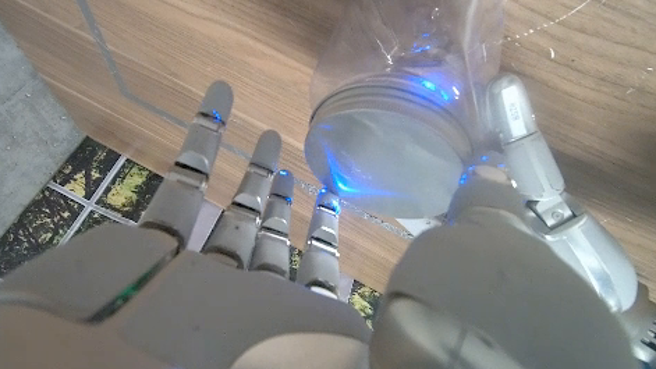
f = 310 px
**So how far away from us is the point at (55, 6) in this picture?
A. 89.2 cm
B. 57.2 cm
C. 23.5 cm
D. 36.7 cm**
D

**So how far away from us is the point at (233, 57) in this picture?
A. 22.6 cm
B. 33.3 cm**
B

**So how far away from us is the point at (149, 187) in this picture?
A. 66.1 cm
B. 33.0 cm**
A

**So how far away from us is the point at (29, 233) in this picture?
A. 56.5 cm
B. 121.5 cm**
A

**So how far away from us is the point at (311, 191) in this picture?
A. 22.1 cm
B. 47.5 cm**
B

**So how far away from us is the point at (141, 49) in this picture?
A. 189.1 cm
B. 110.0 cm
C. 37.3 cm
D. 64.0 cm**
C

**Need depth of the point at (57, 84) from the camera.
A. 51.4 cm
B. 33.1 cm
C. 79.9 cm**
A

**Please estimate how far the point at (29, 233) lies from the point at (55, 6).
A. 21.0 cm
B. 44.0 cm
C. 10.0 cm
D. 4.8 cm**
B

